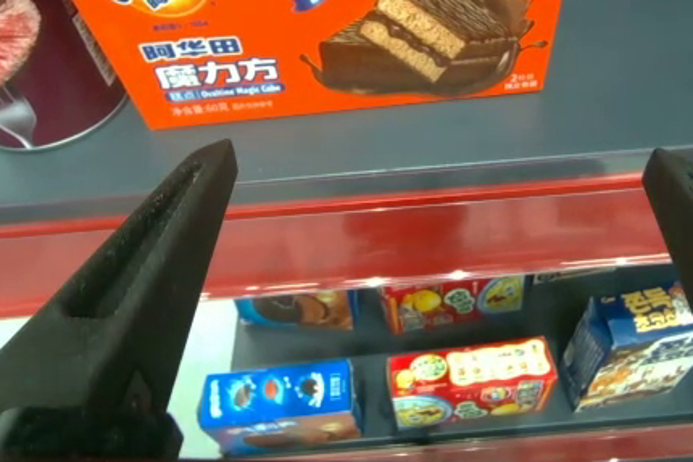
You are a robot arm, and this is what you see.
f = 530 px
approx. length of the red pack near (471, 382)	14.3 centimetres
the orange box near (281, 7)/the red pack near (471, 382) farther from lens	the red pack
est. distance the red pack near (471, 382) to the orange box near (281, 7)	36.6 centimetres
